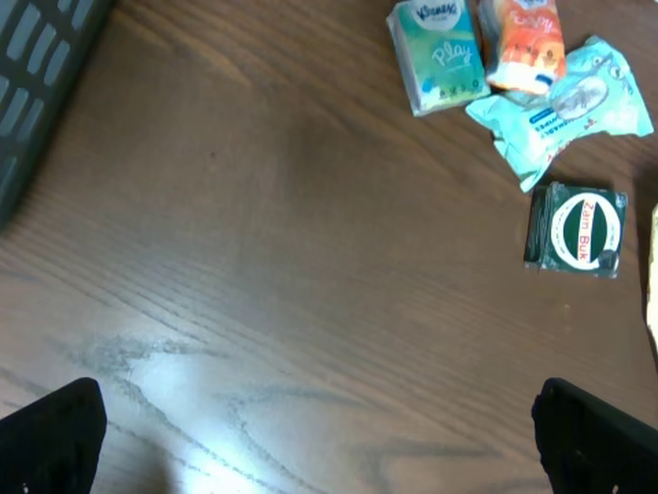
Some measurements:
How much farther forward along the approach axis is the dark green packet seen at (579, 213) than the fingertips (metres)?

0.230m

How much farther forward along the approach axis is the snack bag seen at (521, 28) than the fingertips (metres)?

0.252m

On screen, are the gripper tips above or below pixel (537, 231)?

below

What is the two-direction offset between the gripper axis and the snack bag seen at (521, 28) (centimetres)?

right by 13.4cm and up by 7.4cm

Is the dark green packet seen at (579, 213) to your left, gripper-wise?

nope

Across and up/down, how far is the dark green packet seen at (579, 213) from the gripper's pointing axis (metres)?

right by 0.192m and down by 0.047m

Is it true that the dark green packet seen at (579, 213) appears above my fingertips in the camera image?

yep

